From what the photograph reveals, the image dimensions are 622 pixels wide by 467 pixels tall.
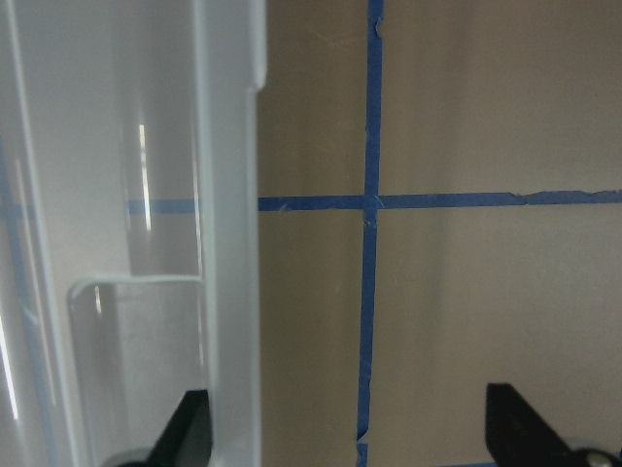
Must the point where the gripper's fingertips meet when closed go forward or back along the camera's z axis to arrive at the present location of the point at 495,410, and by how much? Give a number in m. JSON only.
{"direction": "back", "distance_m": 0.022}

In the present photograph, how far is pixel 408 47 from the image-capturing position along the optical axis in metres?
0.295

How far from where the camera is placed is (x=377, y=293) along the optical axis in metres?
0.342

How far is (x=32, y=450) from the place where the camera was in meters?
0.352

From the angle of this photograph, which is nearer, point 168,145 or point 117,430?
point 168,145

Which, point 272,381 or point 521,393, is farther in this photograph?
point 521,393

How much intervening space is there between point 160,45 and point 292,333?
0.218 m

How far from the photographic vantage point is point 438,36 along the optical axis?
295 mm

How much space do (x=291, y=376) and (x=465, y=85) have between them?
249mm

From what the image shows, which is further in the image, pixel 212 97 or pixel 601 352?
pixel 601 352

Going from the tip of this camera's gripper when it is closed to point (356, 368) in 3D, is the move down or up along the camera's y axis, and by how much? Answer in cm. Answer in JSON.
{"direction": "down", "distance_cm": 4.9}

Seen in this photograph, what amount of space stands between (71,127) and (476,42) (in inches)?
10.63

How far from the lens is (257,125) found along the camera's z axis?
30.1 centimetres

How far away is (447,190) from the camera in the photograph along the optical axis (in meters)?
0.324

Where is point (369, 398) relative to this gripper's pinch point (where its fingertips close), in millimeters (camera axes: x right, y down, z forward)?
(34, 76, 207)

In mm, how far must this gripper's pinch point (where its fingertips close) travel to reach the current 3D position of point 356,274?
179

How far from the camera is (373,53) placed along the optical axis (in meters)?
0.294

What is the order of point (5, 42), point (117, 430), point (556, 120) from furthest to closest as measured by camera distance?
point (117, 430) → point (556, 120) → point (5, 42)

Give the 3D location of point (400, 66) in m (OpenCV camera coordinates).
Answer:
(0.058, -0.110, 0.298)

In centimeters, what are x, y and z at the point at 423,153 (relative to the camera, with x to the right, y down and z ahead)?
(7.7, -5.6, 31.5)

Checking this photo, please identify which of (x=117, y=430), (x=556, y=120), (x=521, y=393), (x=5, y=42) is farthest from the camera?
(x=521, y=393)

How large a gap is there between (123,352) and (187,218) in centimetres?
11.6

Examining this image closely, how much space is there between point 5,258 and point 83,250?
0.173ft

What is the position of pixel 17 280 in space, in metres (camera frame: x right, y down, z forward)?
(-0.206, 0.033, 0.315)

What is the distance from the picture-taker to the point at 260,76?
29.2cm

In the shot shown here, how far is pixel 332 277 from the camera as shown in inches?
13.21

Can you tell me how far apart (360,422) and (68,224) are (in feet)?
0.886
